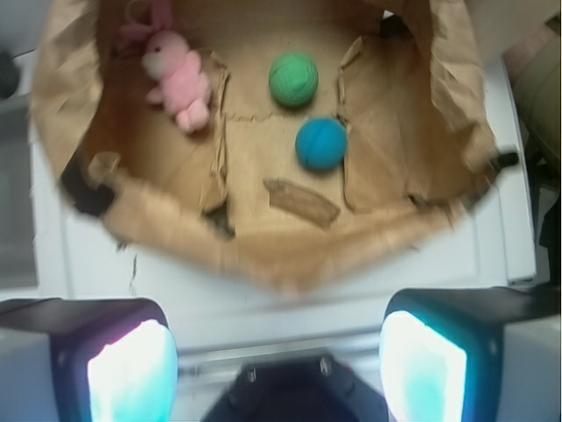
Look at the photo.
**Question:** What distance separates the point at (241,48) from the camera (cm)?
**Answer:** About 24.8 centimetres

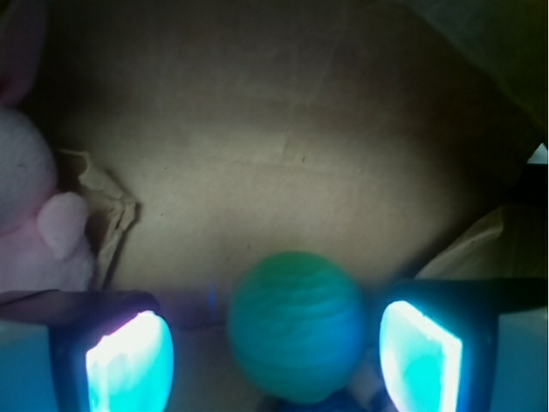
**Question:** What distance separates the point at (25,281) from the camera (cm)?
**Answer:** About 6.7 centimetres

